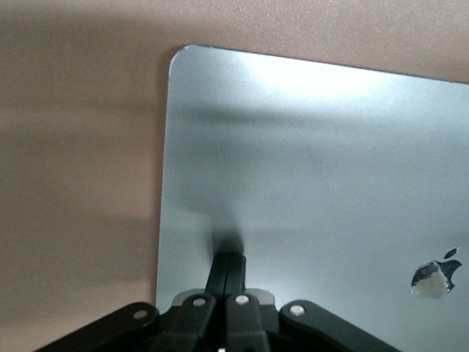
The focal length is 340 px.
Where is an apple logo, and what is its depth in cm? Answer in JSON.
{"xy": [436, 276], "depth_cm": 20.2}
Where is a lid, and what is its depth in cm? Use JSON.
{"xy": [343, 171], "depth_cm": 16.1}
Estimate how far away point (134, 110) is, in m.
0.135
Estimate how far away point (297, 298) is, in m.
0.186
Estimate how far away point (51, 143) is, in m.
0.133
